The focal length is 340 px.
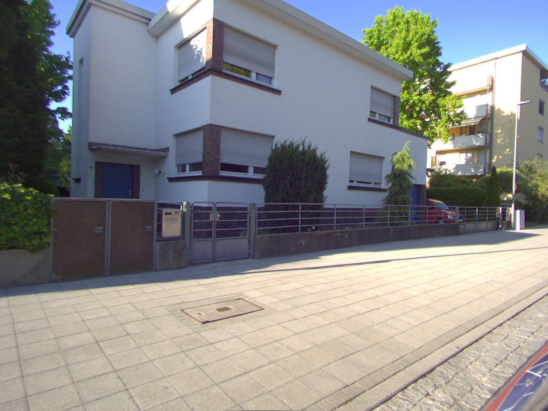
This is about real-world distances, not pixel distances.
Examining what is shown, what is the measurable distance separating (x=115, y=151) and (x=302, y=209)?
767cm

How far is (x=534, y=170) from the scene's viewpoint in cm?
2841

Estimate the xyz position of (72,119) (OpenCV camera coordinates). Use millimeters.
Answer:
(-8379, -3449, 13807)

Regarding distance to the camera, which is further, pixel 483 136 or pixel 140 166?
pixel 483 136

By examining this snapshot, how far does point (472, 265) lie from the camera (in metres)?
8.11

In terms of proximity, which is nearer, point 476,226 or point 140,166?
point 140,166

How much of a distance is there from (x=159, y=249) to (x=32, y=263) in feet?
6.23

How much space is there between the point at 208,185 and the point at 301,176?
2882 mm

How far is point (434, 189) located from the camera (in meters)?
23.2

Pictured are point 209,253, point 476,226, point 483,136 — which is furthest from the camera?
point 483,136

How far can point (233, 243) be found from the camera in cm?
731

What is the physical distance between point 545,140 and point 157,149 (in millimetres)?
40976

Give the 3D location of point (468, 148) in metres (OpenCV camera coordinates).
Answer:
(20.06, -5.65, 35.73)

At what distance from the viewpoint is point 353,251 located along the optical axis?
29.0 feet

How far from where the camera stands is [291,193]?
9.30 m

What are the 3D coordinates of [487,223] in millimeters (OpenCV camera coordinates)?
(11046, 891, 17968)

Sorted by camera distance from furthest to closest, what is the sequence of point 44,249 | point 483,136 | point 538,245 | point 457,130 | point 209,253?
1. point 457,130
2. point 483,136
3. point 538,245
4. point 209,253
5. point 44,249

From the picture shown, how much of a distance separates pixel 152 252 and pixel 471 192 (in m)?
21.3

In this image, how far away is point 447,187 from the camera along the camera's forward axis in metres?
22.7

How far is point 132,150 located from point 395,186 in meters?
10.3

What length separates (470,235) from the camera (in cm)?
1445

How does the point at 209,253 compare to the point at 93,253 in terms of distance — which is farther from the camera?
the point at 209,253

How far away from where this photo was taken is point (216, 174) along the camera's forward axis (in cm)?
1027
